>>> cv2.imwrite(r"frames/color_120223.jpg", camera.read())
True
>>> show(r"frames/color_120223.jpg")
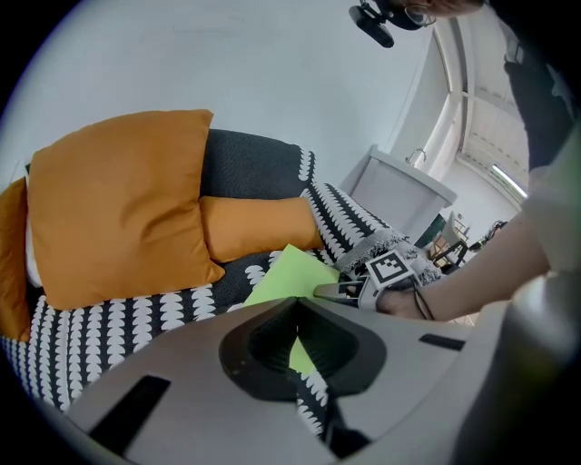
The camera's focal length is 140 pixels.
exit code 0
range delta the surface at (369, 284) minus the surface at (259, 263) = -133 millimeters
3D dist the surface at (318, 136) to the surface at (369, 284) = 547 millimeters
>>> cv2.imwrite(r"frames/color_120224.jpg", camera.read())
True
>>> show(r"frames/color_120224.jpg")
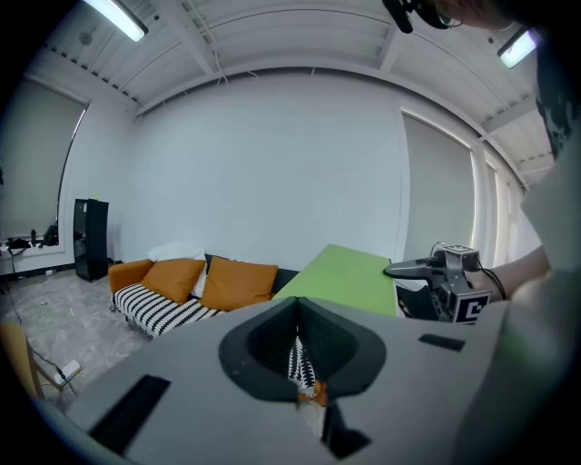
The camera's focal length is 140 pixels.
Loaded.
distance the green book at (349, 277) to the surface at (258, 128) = 1376 millimeters
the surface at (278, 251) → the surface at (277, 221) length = 236 millimeters
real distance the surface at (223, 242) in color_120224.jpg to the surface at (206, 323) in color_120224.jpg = 1177 millimeters
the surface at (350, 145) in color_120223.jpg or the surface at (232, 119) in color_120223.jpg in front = the surface at (232, 119) in color_120223.jpg
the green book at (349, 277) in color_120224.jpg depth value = 207 millimeters
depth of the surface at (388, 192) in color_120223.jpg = 638 millimeters
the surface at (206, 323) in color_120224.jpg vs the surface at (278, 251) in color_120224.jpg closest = the surface at (206, 323) in color_120224.jpg
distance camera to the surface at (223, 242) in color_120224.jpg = 1105 millimeters
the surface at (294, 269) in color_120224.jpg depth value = 1062 millimeters
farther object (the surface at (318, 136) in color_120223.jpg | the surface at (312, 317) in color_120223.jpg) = the surface at (318, 136) in color_120223.jpg
